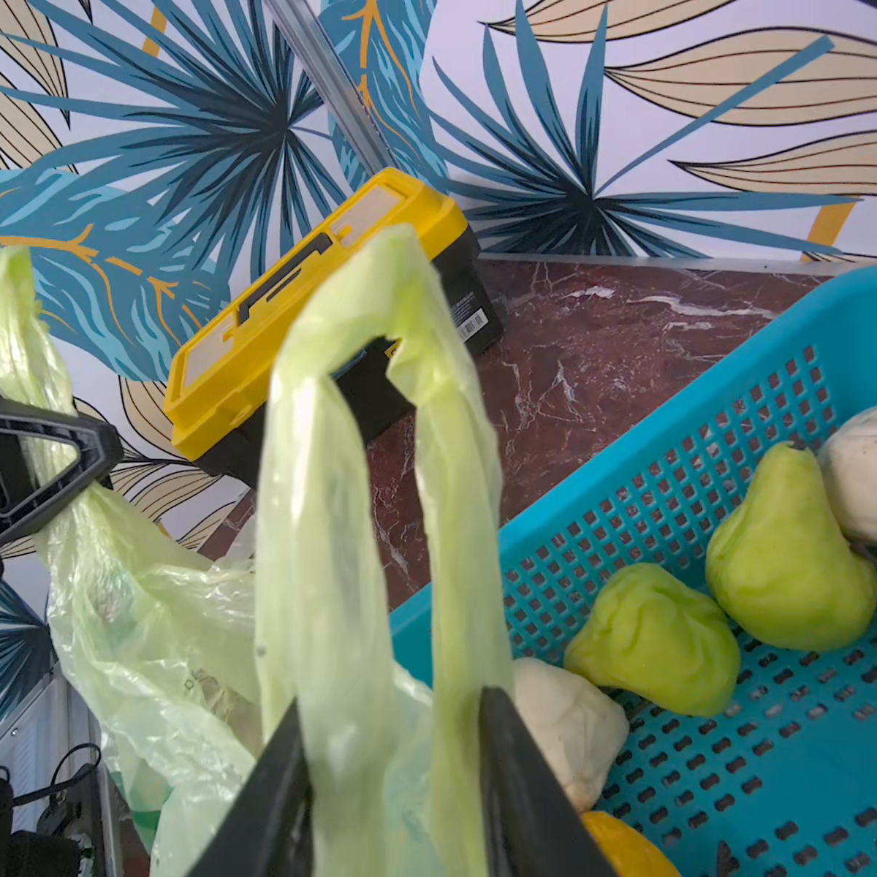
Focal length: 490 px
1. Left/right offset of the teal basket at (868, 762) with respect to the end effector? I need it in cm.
right 21.3 cm
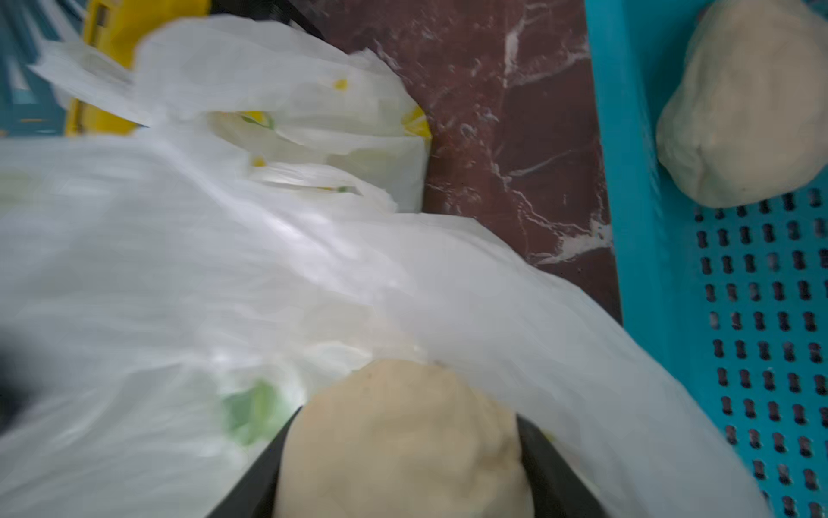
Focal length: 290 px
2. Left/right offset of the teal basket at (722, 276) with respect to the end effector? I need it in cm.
right 18.7 cm
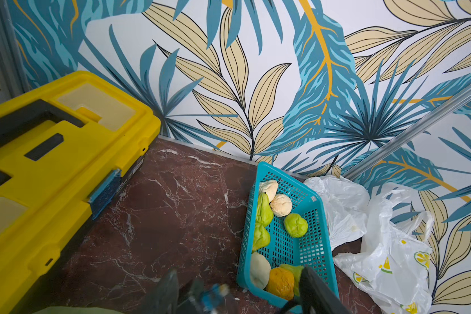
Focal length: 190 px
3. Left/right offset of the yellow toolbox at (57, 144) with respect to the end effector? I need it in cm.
left 24.9 cm
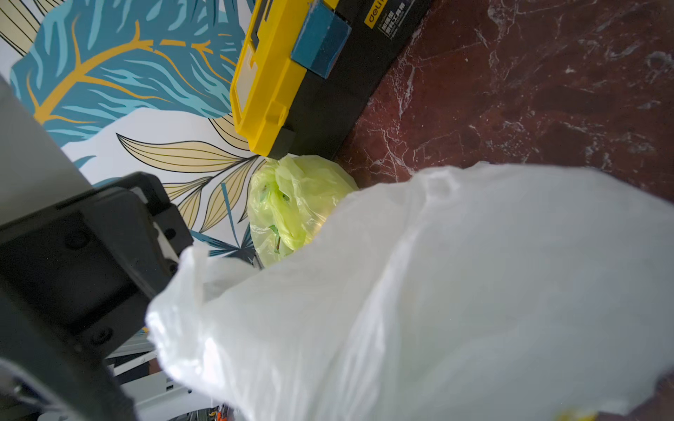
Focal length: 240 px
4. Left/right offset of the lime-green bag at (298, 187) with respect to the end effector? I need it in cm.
left 4.8 cm
